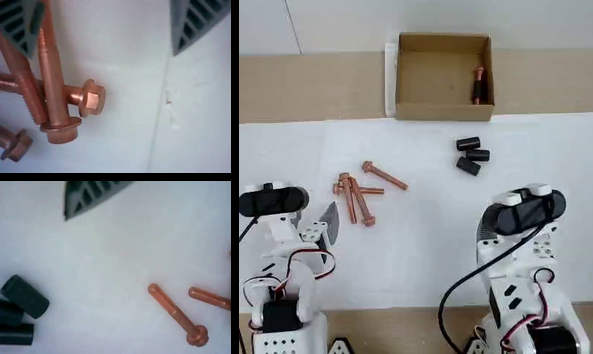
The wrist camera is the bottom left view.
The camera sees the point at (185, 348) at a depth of 0.199 m.
